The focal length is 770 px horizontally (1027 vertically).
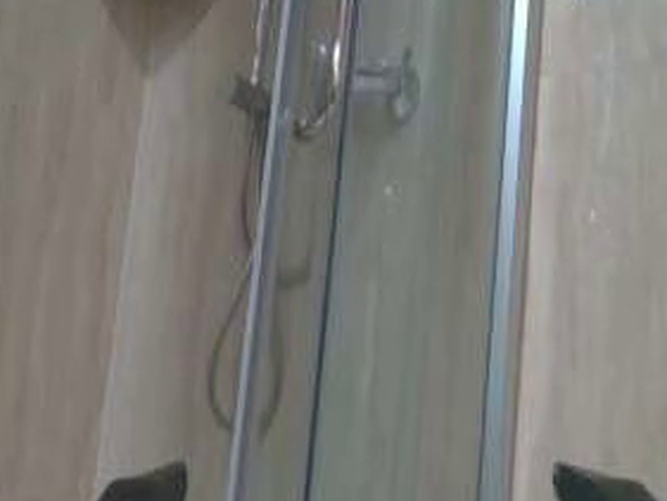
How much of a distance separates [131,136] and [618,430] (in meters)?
1.076

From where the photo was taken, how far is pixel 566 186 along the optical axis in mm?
1021

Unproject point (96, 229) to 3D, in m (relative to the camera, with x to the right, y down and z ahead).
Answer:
(-0.476, -0.034, 1.547)

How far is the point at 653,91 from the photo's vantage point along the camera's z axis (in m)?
0.973

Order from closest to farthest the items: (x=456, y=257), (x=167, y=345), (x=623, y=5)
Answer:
(x=623, y=5), (x=456, y=257), (x=167, y=345)

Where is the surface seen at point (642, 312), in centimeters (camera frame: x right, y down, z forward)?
(37.8, 5.6, 94.3)

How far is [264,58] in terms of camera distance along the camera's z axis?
134.5 cm

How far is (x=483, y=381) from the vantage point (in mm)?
1051

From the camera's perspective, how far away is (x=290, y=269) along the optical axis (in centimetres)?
131.2

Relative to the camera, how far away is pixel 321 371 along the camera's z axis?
4.080 ft

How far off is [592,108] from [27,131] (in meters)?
1.009

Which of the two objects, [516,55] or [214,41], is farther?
[214,41]

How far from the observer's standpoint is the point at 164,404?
144.5 centimetres

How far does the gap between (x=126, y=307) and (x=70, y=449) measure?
23.3cm

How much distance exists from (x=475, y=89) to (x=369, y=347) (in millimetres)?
336

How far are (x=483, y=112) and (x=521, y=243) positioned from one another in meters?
0.164

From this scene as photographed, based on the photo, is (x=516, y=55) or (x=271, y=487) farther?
(x=271, y=487)

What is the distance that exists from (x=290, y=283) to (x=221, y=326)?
160 mm

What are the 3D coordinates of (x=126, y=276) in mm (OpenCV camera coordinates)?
(-422, 38, 1578)

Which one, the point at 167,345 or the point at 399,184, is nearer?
the point at 399,184

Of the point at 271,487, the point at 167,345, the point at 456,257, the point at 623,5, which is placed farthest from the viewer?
the point at 167,345

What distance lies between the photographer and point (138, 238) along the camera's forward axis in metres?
1.575

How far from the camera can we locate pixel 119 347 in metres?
1.557
